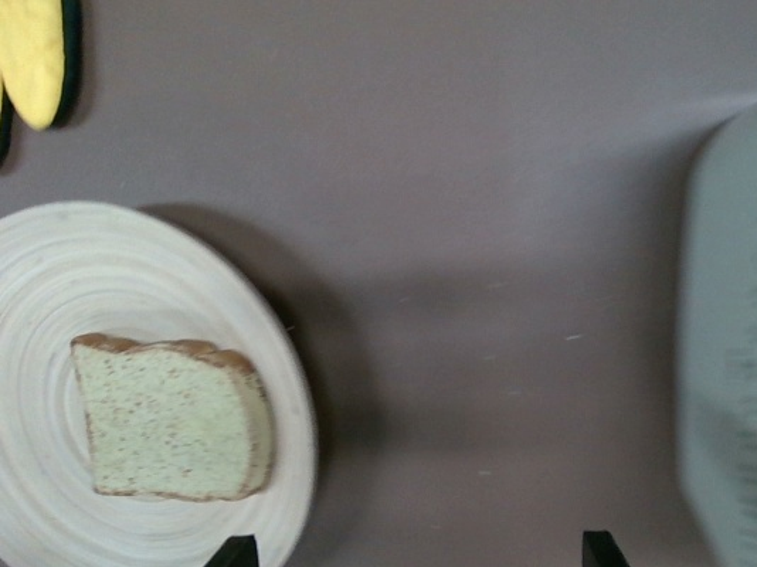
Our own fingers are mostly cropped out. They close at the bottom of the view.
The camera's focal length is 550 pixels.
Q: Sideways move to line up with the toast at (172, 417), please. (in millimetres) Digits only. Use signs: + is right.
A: -180
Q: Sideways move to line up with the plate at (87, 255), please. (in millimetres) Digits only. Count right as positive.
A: -231
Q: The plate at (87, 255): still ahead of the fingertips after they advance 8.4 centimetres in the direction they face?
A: yes
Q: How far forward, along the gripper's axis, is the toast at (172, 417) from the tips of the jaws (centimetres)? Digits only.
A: 20.6
